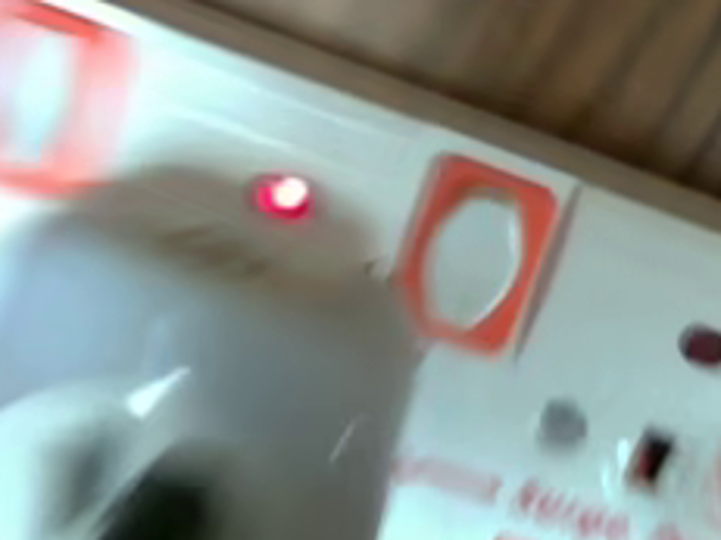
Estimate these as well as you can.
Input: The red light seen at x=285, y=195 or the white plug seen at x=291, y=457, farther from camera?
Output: the red light
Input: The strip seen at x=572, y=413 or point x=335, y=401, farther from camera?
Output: the strip seen at x=572, y=413
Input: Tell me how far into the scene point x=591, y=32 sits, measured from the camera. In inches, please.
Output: about 5.3 inches
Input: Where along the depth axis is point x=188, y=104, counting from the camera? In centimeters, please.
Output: about 12.6 centimeters
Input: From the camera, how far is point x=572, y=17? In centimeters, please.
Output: about 13.5 centimeters
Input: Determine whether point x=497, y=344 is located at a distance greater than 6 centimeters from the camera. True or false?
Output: true
